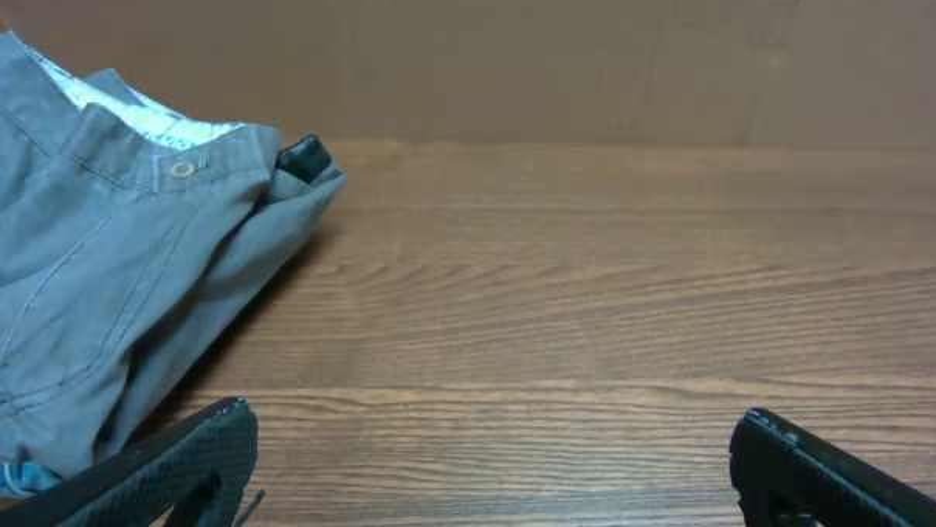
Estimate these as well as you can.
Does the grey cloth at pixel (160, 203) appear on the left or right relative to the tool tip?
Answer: left
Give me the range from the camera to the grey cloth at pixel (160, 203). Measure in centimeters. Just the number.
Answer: 28.8
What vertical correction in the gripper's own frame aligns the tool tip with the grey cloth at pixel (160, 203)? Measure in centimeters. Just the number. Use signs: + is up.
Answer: -3.1
